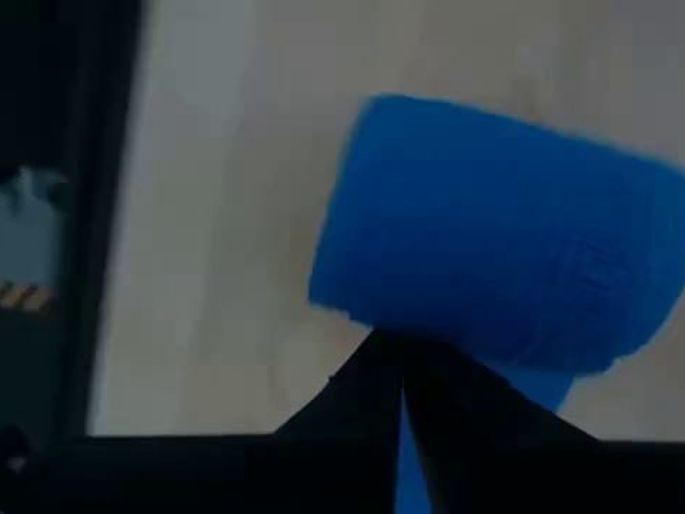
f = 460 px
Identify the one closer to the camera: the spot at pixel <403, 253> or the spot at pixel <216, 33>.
The spot at pixel <403, 253>.
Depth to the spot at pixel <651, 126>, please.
Approximately 107mm.
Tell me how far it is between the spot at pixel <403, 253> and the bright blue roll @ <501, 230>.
Approximately 20mm.
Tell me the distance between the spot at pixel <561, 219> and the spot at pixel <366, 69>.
Approximately 63mm.
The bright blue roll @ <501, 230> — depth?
Approximately 89mm.
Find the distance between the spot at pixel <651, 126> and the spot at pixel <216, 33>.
Approximately 113mm.
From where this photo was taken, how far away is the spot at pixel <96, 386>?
Approximately 150mm.
